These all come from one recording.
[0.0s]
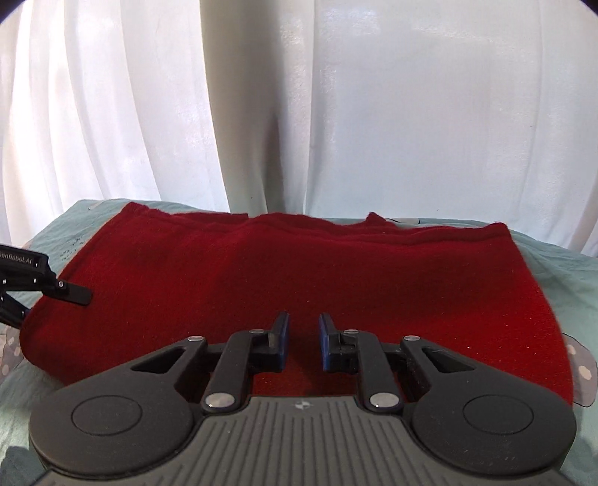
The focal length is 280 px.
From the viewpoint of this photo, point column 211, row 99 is 13.3 inches away.
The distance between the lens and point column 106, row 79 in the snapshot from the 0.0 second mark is 13.2 inches.
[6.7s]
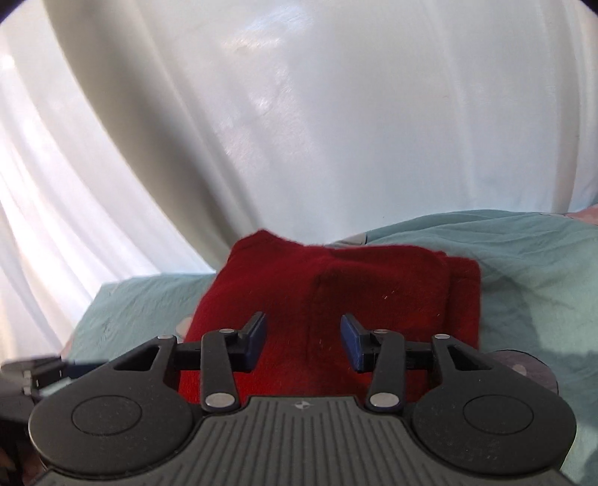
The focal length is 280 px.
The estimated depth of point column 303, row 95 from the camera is 10.8 inches.
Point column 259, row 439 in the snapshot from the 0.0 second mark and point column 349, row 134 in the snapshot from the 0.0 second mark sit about 13.7 inches from each other.
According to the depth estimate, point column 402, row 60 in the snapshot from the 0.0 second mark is 9.9 inches from the camera.
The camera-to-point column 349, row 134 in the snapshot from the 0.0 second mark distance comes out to 13.1 inches.
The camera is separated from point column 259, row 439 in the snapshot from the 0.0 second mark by 1.7 inches.
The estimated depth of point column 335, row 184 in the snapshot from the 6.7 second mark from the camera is 13.9 inches.
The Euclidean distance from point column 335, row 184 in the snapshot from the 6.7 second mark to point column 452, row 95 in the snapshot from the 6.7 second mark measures 7.3 inches.
